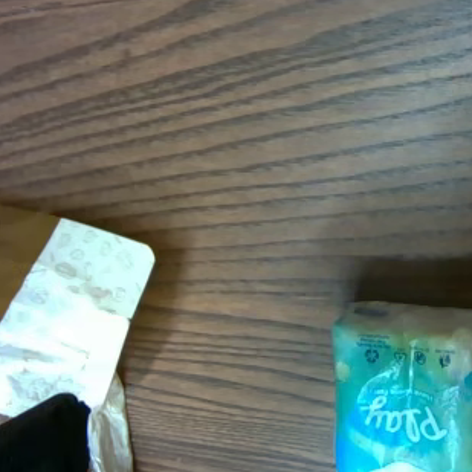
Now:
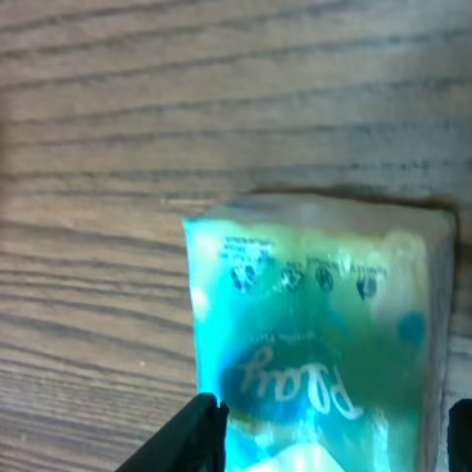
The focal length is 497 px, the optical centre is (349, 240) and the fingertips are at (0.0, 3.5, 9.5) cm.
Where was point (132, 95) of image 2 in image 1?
[276, 234]
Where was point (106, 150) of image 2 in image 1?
[257, 266]
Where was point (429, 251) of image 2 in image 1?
out of view
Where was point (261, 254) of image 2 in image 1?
[382, 343]
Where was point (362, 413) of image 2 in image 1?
[445, 434]
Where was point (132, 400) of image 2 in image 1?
[264, 429]
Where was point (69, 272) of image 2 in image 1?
[225, 343]
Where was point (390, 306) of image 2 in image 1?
[458, 370]
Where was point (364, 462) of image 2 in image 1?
[446, 464]
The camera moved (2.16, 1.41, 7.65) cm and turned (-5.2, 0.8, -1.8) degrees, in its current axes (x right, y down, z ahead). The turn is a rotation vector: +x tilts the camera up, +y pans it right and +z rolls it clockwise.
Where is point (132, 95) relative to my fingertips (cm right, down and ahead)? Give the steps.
In image 1: (276, 234)
Lens distortion: small
With the camera's turn undone = (276, 234) rotated by (5.2, -0.8, 1.8) degrees = (269, 186)
Disparity in x = 269 - 132 = 137 px
Pixels from centre = 269 - 349 = -80 px
Depth = (focal length * move right - pixels from centre * move ahead) / disparity = (497 * 2.16 - (-80) * 7.65) / 137 = (1073.52 - (-612)) / 137 = 1685.52 / 137 = 12.3 cm
Right of the camera = (x - centre x) * depth / focal length = (132 - 349) * 12.3 / 497 = -5.4 cm
Down from the camera = (y - centre y) * depth / focal length = (95 - 240) * 12.3 / 497 = -3.6 cm
From the fingertips = (right, down, depth) - fingertips = (-5.4, -3.6, 12.3) - (0.0, 3.5, 9.5) = (-5.4, -7.1, 2.8) cm
Between the fingers? no
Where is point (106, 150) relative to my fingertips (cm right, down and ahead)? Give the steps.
In image 1: (257, 266)
Lens distortion: small
With the camera's turn undone = (257, 266) rotated by (5.2, -0.8, 1.8) degrees = (250, 218)
Disparity in x = 250 - 106 = 144 px
Pixels from centre = 250 - 349 = -99 px
Depth = (focal length * move right - pixels from centre * move ahead) / disparity = (497 * 2.16 - (-99) * 7.65) / 144 = (1073.52 - (-757.35)) / 144 = 1830.87 / 144 = 12.7 cm
Right of the camera = (x - centre x) * depth / focal length = (106 - 349) * 12.7 / 497 = -6.2 cm
Down from the camera = (y - centre y) * depth / focal length = (150 - 240) * 12.7 / 497 = -2.3 cm
From the fingertips = (right, down, depth) - fingertips = (-6.2, -2.3, 12.7) - (0.0, 3.5, 9.5) = (-6.2, -5.8, 3.2) cm
Between the fingers? no
